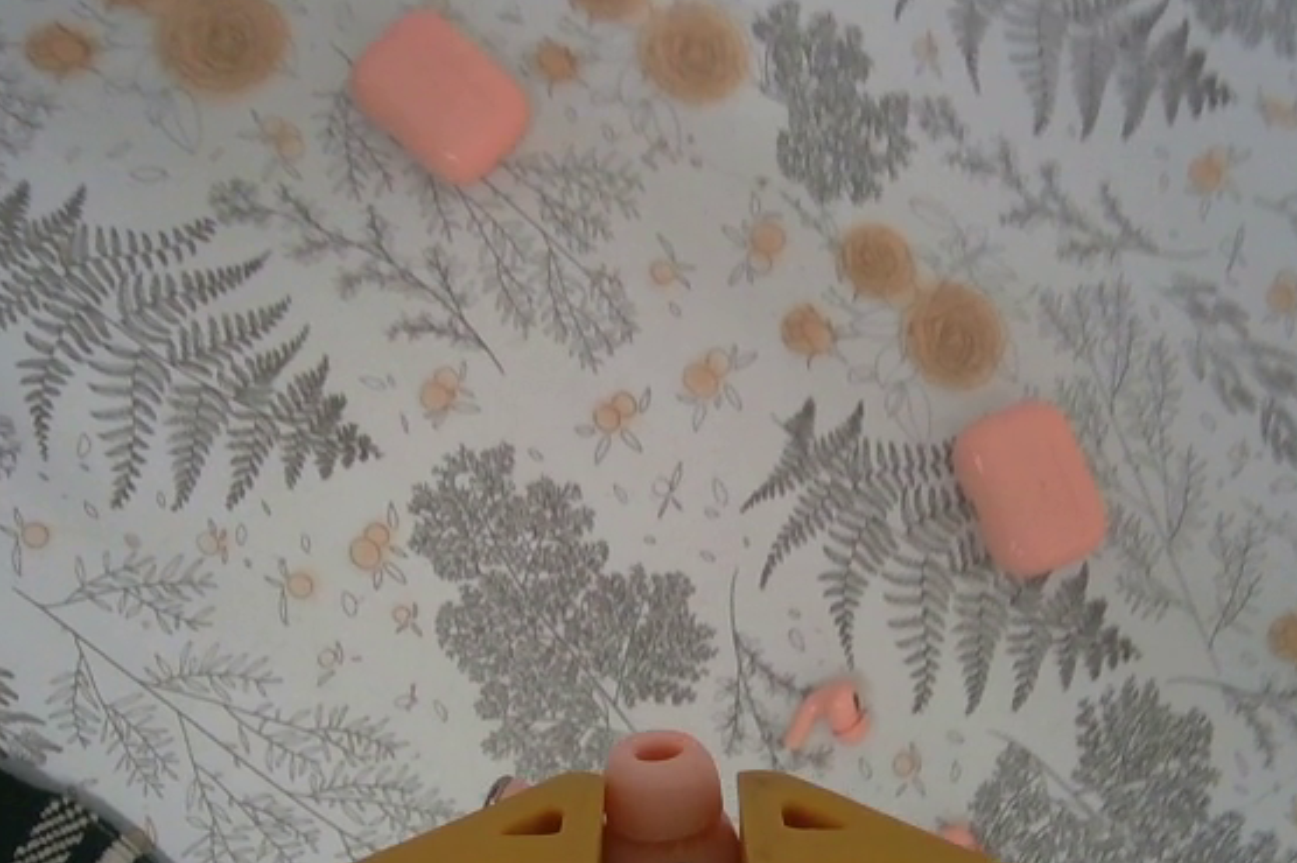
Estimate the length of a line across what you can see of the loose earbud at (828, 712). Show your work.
Actual size ~ 2.5 cm
Opposite edges: (793, 717), (865, 708)
Size in the image = sqrt((865 - 793)**2 + (717 - 708)**2) = 73 px
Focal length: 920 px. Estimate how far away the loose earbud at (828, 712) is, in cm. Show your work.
Depth = focal length * actual size / size in the image = 920 * 2.5 / 73 = 31.5 cm
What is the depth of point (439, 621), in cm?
31.7
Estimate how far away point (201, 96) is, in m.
0.329
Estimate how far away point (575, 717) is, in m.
0.318
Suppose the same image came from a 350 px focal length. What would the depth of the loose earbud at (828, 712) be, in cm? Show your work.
Depth = focal length * actual size / size in the image = 350 * 2.5 / 73 = 12.0 cm
